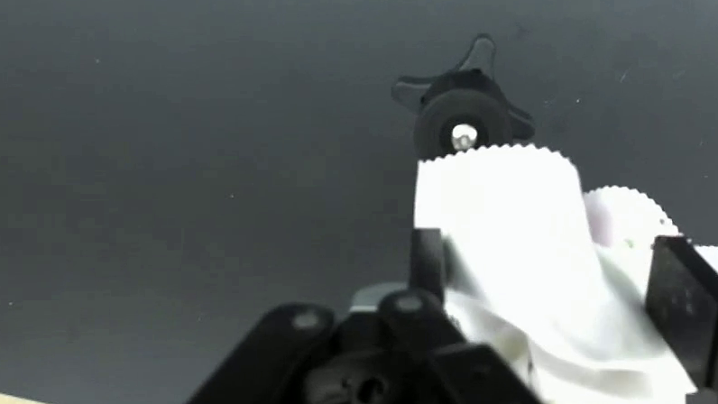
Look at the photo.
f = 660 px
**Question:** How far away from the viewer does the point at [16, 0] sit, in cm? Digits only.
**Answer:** 41.6

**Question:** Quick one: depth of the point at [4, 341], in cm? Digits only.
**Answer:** 50.0

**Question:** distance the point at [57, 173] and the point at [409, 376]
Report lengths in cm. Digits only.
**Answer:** 40.0

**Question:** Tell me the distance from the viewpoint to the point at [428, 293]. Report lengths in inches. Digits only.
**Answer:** 5.1

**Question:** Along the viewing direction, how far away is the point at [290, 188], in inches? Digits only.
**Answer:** 17.0

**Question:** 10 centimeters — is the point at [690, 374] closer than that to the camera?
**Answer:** no

